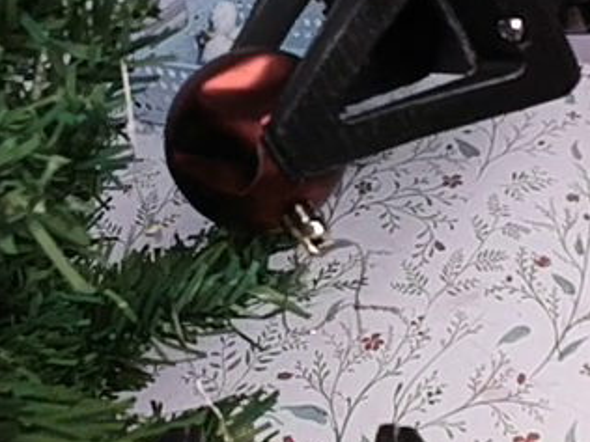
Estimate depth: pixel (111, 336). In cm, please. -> Pixel (111, 336) sits about 16.1 centimeters away.
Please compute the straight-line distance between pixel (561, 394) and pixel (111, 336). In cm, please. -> ~30.4 centimeters
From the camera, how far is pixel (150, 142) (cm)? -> Roughly 62.2 centimeters.
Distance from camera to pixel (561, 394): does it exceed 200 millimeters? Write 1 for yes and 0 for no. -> 1
